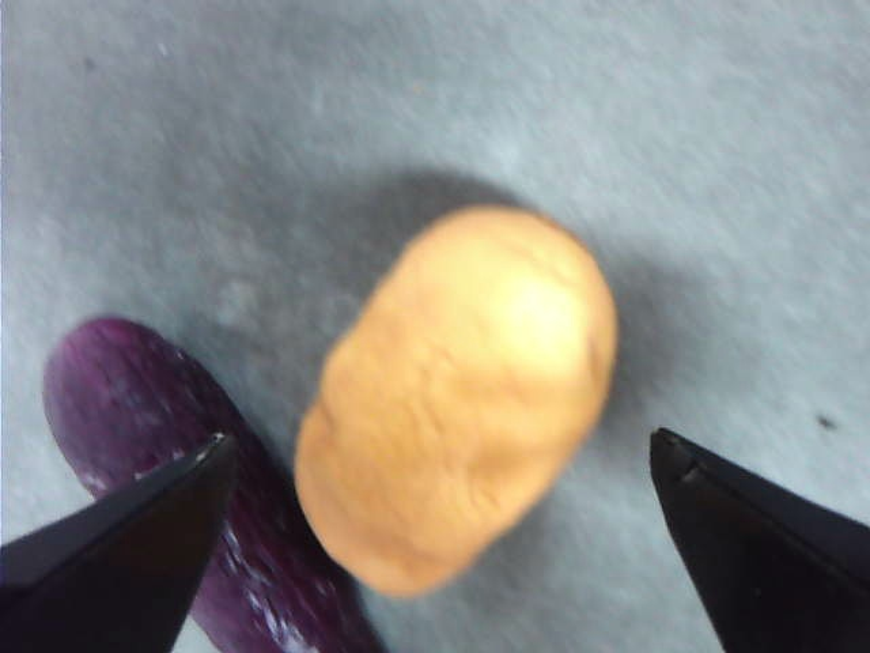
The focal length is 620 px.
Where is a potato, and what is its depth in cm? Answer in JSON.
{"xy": [466, 381], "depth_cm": 12.8}
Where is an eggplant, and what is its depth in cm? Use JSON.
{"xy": [131, 404], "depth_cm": 17.8}
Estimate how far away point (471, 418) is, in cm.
12.9
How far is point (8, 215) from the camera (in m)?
0.23
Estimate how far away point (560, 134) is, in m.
0.17
